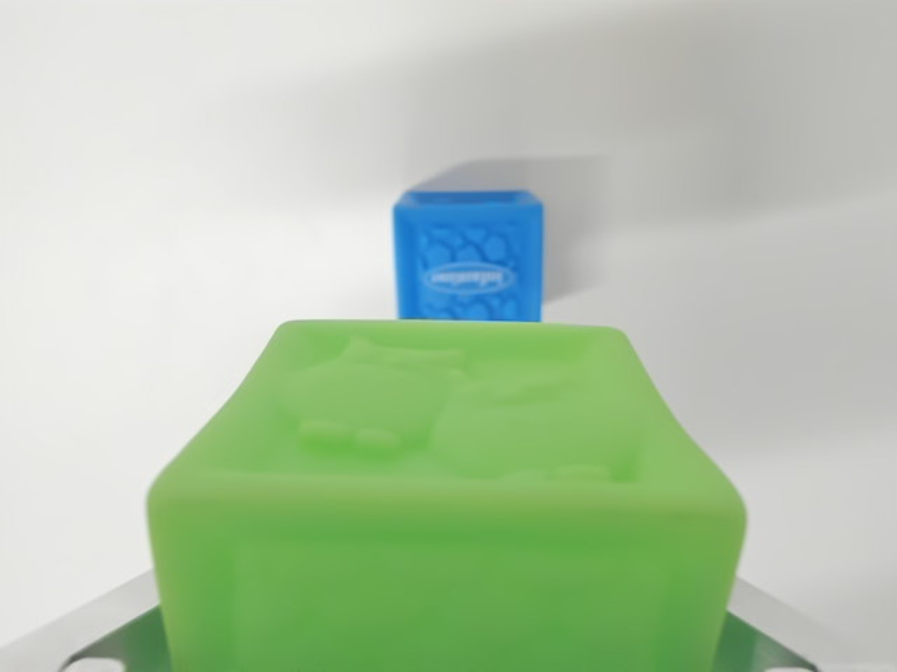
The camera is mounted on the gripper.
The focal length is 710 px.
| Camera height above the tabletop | 305 millimetres |
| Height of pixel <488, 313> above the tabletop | 49 millimetres |
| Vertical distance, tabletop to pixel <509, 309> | 49 millimetres |
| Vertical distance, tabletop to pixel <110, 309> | 0 millimetres |
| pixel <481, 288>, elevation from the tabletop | 49 millimetres |
